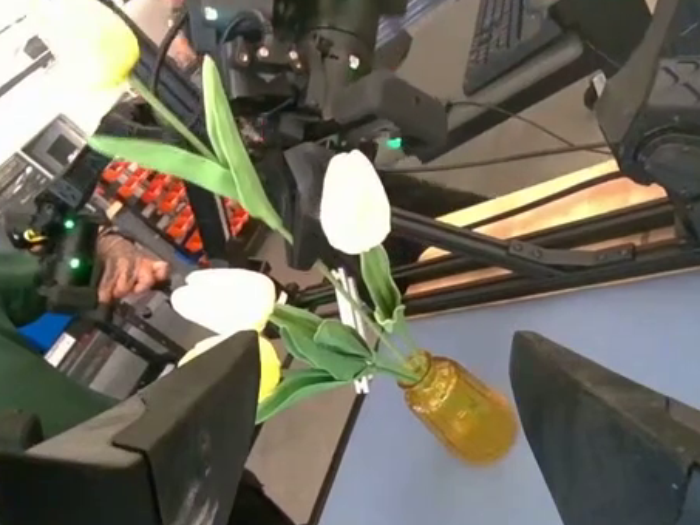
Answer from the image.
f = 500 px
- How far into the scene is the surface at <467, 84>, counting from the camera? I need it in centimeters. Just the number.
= 79.5
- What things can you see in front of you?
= tulips, amber vase, gripper jaws, robot arms, keyboard, person's hand
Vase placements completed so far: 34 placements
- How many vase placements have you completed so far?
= 34 placements
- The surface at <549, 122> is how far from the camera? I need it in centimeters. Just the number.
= 72.4
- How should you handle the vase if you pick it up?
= gently, keeping it upright
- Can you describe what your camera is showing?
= White and yellow tulips stand in an amber vase on a blue surface between two dark gripper jaws, with robot equipment and a person's hand in the background.
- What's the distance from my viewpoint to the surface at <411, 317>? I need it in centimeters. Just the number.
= 63.3
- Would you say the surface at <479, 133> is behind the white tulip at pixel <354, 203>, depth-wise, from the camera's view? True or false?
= true
